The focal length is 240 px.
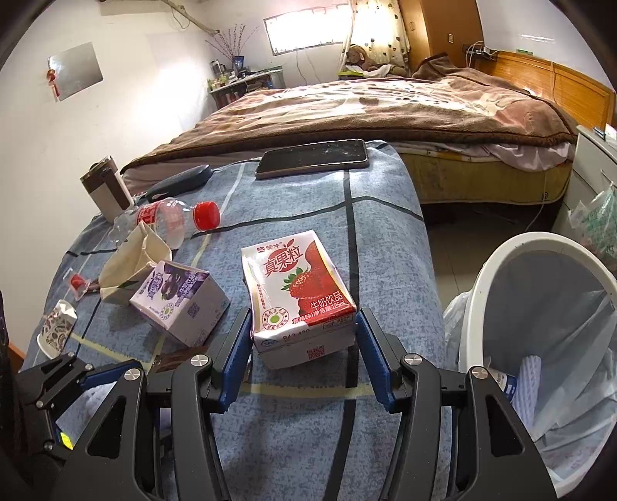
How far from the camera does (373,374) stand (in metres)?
0.083

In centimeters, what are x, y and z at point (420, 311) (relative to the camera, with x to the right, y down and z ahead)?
(7.3, 3.5, 13.2)

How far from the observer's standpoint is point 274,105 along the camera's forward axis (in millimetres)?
1053

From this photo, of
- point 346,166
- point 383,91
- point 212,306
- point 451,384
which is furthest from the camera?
point 383,91

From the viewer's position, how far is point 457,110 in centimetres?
56.2

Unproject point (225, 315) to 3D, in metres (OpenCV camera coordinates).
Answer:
(-0.059, 0.045, 0.172)

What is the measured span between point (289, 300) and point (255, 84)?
2.639 meters

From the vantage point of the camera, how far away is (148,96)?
1.221 meters

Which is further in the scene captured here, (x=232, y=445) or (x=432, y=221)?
(x=432, y=221)

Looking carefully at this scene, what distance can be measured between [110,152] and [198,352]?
1626 mm

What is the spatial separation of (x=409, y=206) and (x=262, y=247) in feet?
0.508

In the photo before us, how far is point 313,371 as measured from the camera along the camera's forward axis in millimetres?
128

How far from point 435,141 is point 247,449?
72.4 cm

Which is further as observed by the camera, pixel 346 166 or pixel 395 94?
pixel 395 94

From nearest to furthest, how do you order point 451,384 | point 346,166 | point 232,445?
1. point 451,384
2. point 232,445
3. point 346,166

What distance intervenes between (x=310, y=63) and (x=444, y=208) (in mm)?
2275

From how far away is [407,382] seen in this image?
6.8 cm

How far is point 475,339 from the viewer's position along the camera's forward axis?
0.110 meters

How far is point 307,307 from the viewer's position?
112 millimetres

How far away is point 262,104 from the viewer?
3.541 feet

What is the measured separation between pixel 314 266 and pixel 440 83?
1.747 meters

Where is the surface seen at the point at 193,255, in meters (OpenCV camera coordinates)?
(-0.117, -0.001, 0.235)

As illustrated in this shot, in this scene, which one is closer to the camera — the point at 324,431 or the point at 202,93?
the point at 324,431
